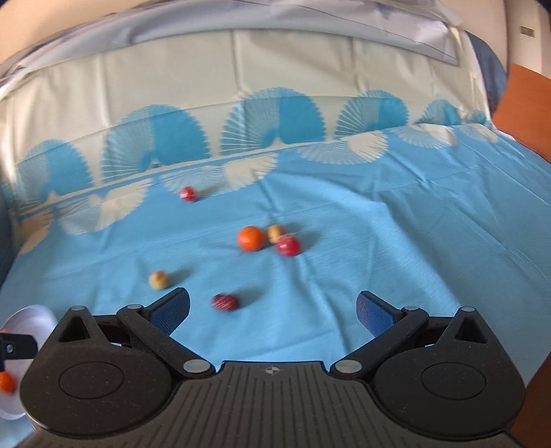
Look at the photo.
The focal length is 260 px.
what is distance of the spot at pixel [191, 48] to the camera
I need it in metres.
approximately 0.46 metres
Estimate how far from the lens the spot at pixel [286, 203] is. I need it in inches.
approximately 17 inches
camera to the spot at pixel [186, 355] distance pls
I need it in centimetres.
approximately 6 centimetres
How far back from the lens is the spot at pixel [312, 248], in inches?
approximately 14 inches
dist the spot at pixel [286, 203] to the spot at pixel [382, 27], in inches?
approximately 24 inches
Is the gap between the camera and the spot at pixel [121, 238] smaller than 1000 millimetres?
yes
